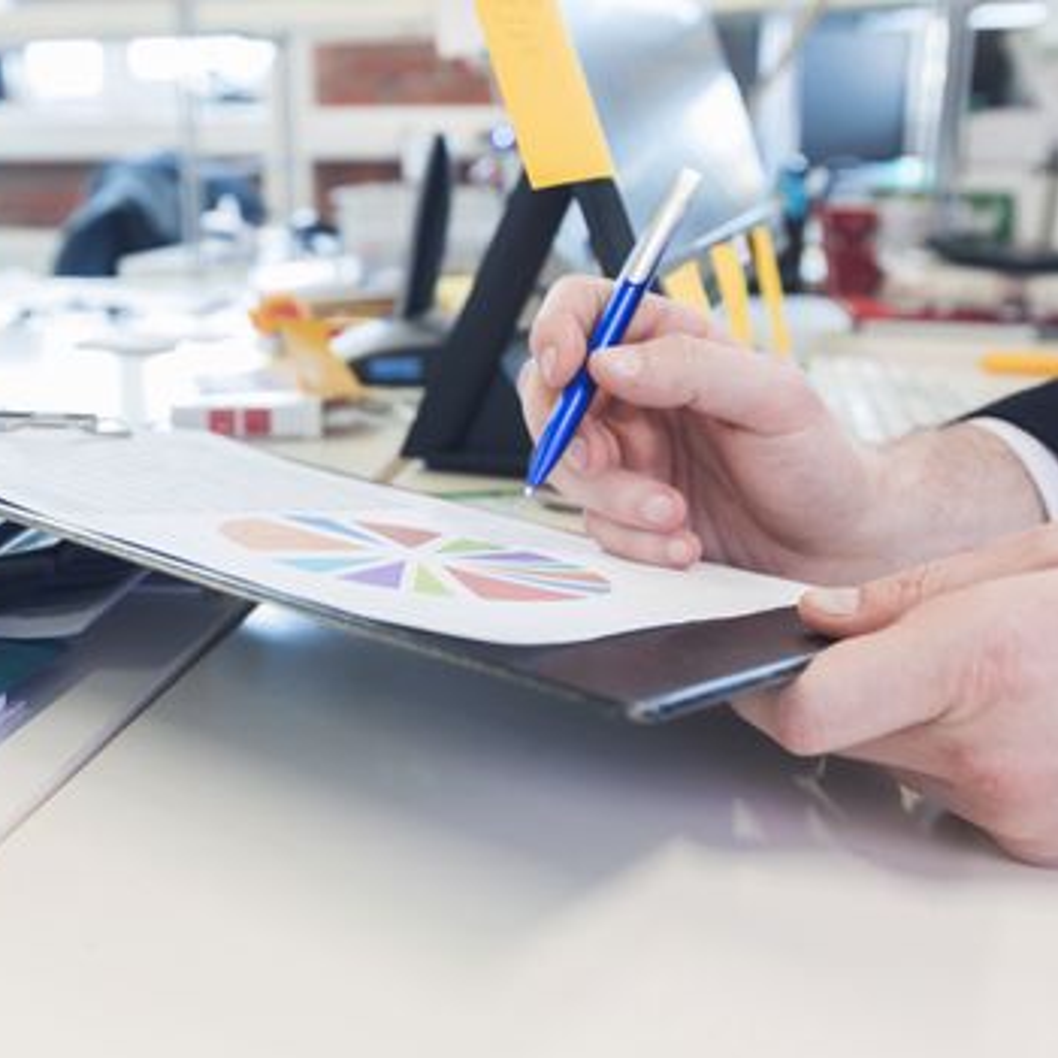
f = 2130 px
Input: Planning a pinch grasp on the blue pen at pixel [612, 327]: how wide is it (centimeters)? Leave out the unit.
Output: 0.9
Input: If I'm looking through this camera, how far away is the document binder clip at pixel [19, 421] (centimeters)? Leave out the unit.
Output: 74.2
